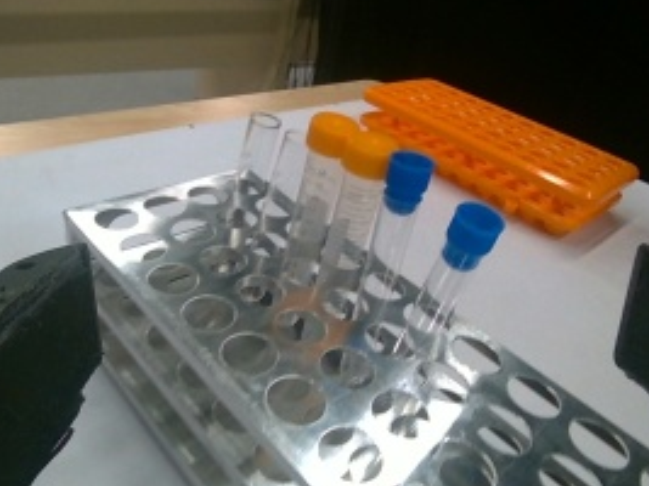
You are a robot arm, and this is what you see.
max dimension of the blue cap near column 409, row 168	2cm
